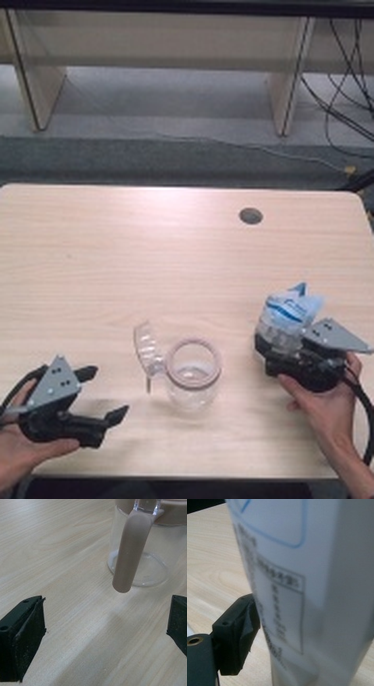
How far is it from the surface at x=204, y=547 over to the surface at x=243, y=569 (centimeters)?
13.1

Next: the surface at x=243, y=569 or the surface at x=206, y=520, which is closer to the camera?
surface at x=243, y=569

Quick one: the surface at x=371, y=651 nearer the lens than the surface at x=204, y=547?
Yes.

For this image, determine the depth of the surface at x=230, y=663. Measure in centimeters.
7.3

